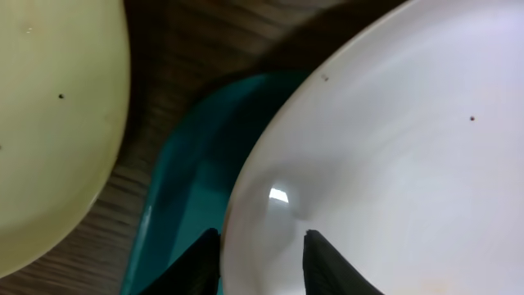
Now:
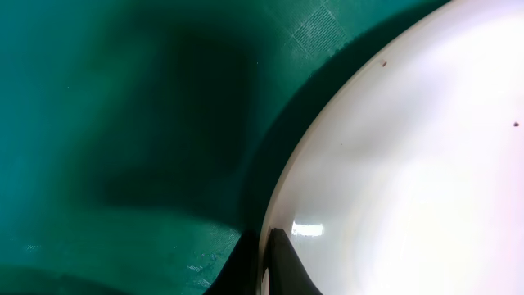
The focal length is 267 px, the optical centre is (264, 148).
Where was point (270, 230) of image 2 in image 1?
on the gripper
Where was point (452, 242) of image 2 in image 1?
out of view
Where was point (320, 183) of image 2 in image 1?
out of view
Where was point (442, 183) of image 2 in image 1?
out of view
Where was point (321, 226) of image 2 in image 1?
out of view
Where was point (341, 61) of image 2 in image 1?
out of view
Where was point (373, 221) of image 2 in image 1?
out of view
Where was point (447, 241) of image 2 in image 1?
out of view
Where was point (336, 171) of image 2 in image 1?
out of view
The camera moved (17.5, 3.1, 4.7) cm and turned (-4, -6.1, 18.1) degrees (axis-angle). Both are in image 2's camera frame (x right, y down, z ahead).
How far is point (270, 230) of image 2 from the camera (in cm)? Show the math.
In image 1: it moves with the camera, so can't triangulate
Estimated depth ≈ 9.2 cm
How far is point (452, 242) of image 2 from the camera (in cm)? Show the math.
In image 1: out of view, so can't triangulate
Estimated depth ≈ 11.3 cm
